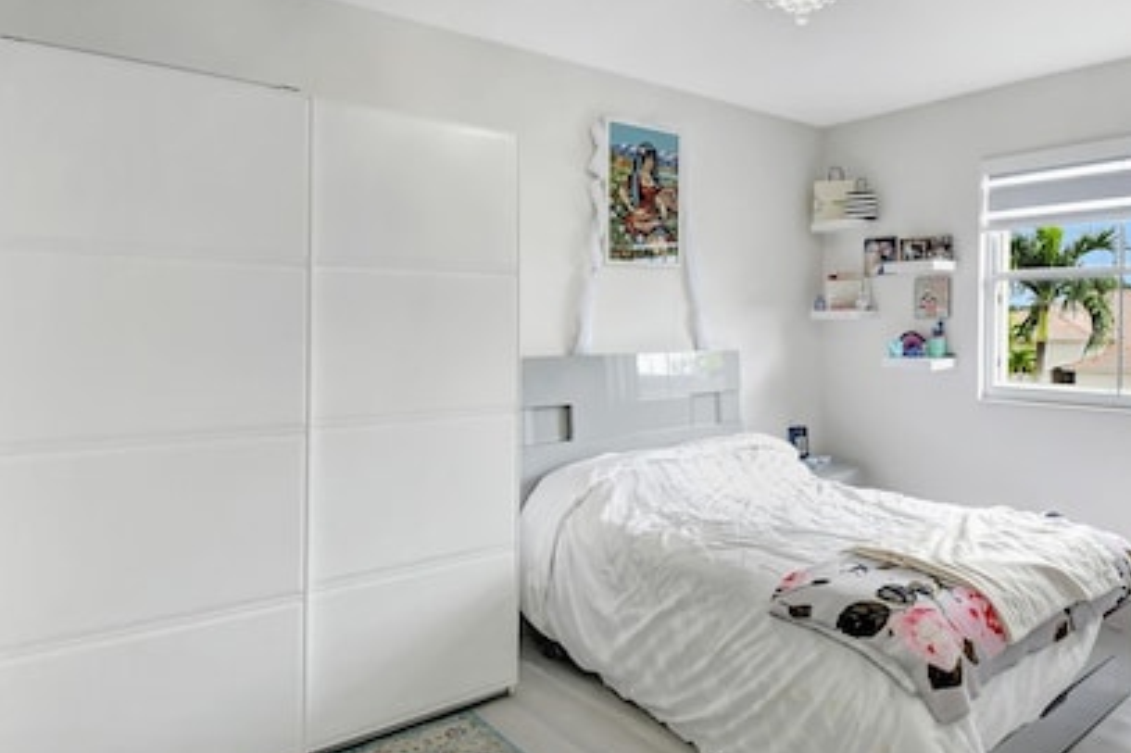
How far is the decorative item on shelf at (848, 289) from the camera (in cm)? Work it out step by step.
Endpoints: (816, 302), (873, 302)
Physical size ≈ 33.9 cm
Apparent size = 873 − 816 = 57 px
Focal length ≈ 850 px
Distance = focal length × physical size / apparent size = 850 × 33.9 / 57 = 505.5 cm
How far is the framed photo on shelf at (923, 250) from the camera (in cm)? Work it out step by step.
Endpoints: (899, 248), (954, 248)
Physical size ≈ 30.1 cm
Apparent size = 954 − 899 = 55 px
Distance = focal length × physical size / apparent size = 850 × 30.1 / 55 = 465.2 cm
